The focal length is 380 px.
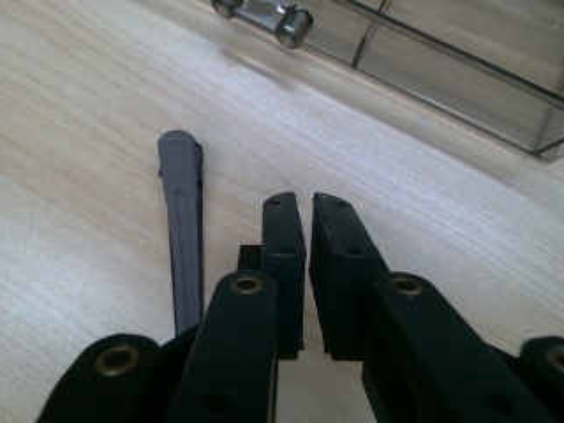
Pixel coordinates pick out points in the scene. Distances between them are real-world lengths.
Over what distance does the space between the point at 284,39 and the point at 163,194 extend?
67 mm

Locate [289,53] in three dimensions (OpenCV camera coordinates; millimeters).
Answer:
(3, -60, 144)

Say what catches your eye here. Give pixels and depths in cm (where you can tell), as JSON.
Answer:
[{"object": "grey clip", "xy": [184, 226], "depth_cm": 12.3}, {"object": "compartment box", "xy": [473, 60]}, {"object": "clear latch", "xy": [267, 18]}]

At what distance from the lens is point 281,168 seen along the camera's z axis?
0.135 meters

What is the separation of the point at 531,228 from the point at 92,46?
0.172m

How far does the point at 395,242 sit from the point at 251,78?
0.079 m

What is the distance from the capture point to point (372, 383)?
0.240ft

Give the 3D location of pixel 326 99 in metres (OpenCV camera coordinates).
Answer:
(0.016, -0.041, 0.141)

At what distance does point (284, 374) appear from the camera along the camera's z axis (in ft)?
0.396

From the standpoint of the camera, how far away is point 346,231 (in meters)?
0.083

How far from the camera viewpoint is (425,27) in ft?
0.487

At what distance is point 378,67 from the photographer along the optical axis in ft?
0.472

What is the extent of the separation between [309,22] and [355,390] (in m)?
0.120

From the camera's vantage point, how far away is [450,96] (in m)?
0.142

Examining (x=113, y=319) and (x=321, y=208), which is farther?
(x=113, y=319)

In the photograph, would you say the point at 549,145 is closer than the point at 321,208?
No

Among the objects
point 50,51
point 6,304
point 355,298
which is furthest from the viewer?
point 50,51

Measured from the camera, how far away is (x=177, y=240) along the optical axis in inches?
4.84
